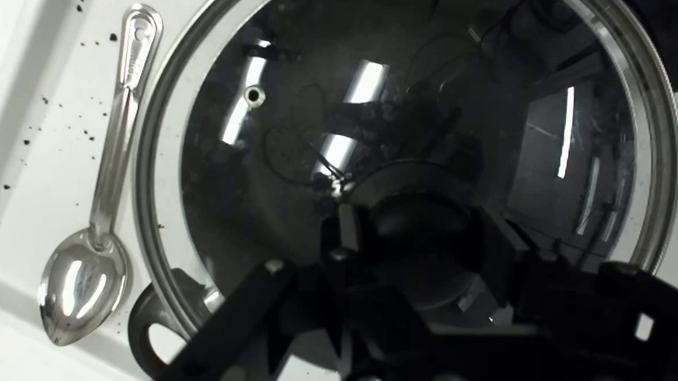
I'm checking: the spot at (666, 81) further than 14 centimetres from the camera?
1: Yes
2: No
=> 1
Pick the nearer of the white tray @ (54, 167) and the spot at (439, 16).
1: the spot at (439, 16)
2: the white tray @ (54, 167)
=> 1
Tell me if the dark knob @ (419, 217) is beyond 30 centimetres from the camera.
1: No
2: Yes
=> 1
depth from camera for the spot at (388, 121)
1: 13.5 centimetres
2: 45.4 centimetres
3: 20.2 centimetres
4: 30.3 centimetres
=> 3
Is the spot at (14, 122) nearer than 49 centimetres to the camera or not?
1: Yes
2: No
=> 1
How far back from the lens is the spot at (278, 114)?
1: 20.6 centimetres
2: 31.3 centimetres
=> 1
